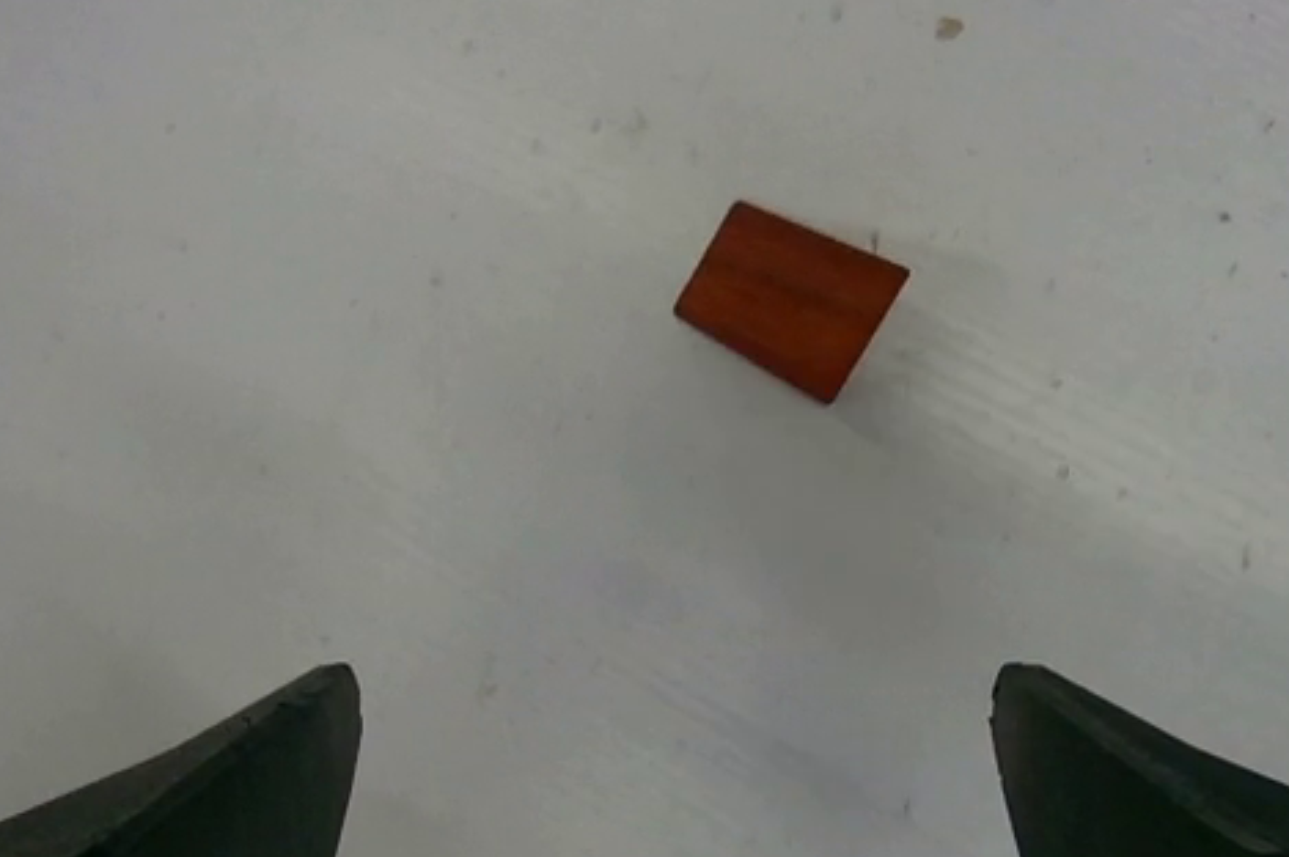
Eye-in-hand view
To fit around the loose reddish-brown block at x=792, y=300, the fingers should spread 4.0 cm.
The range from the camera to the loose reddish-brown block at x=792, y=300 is 22.3 cm.
